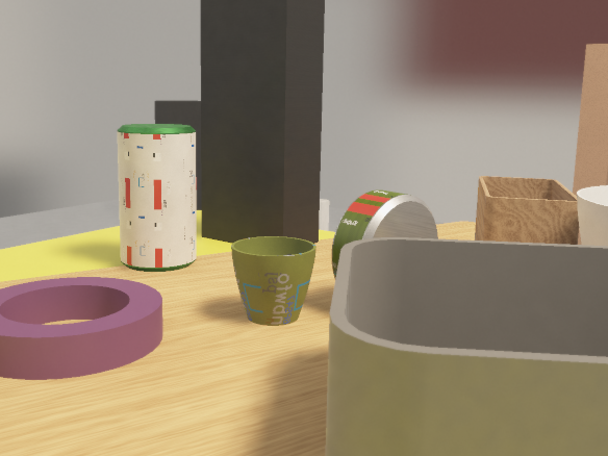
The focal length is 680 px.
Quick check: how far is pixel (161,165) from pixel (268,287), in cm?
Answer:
17 centimeters
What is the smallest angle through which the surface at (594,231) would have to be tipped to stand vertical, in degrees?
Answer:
10°
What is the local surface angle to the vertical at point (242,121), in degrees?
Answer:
0°
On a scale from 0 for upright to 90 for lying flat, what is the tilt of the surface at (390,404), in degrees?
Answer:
0°
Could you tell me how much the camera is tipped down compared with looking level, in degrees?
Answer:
12°
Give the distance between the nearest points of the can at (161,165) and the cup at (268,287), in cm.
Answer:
11 centimeters
